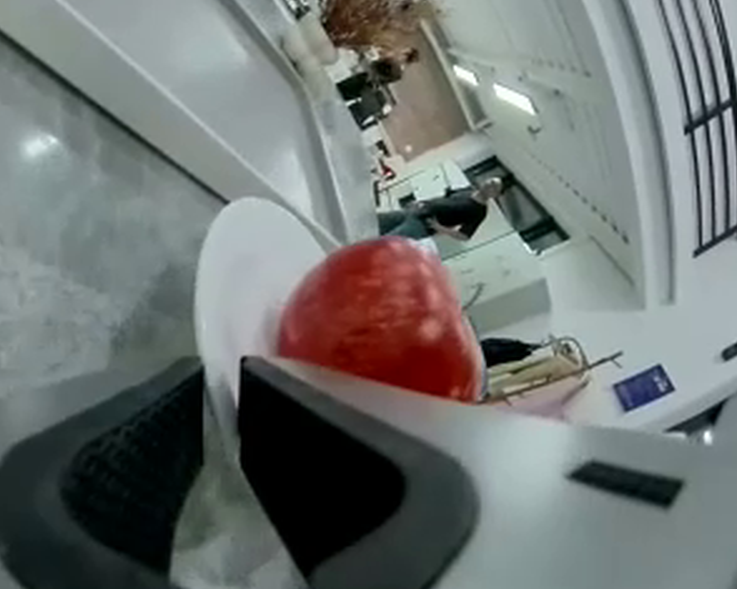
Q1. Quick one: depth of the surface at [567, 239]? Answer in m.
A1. 5.022

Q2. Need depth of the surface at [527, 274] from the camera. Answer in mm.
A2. 4065

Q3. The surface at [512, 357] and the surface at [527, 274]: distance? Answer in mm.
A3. 1044

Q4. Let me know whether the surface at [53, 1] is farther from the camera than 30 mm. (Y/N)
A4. Y

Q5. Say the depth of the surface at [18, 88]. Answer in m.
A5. 0.090

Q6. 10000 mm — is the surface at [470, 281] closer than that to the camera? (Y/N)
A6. Y

